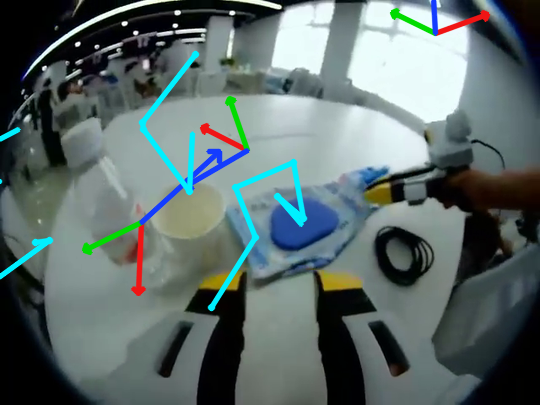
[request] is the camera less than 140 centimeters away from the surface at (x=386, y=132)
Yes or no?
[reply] Yes
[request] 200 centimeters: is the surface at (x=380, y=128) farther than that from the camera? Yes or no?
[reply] No
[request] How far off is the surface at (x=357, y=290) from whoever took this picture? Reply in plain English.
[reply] About 8.4 centimeters from the camera.
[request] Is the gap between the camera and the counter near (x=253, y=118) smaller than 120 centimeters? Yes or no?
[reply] Yes
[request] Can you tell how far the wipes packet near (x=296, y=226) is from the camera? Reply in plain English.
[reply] Estimated at 23.9 centimeters.
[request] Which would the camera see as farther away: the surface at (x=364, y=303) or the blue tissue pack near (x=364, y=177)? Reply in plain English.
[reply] The blue tissue pack near (x=364, y=177) is deeper.
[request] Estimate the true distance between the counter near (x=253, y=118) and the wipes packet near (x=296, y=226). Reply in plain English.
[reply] About 47.6 centimeters, straight-line.
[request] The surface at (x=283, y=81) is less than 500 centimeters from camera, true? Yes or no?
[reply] Yes
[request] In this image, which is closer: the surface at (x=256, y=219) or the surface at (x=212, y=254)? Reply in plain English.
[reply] That's the surface at (x=212, y=254).
